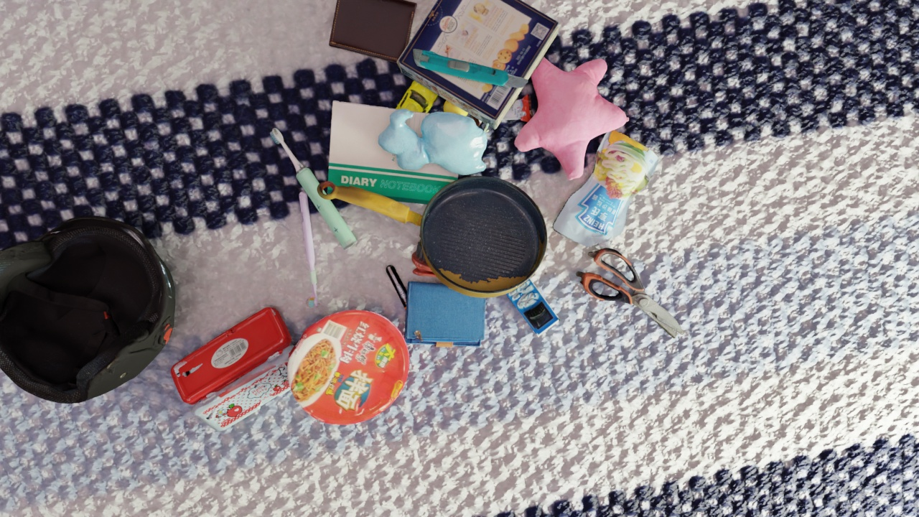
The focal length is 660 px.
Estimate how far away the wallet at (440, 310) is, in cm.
108.9
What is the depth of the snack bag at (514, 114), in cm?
106.3
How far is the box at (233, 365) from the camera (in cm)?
106.9
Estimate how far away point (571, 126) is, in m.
1.009
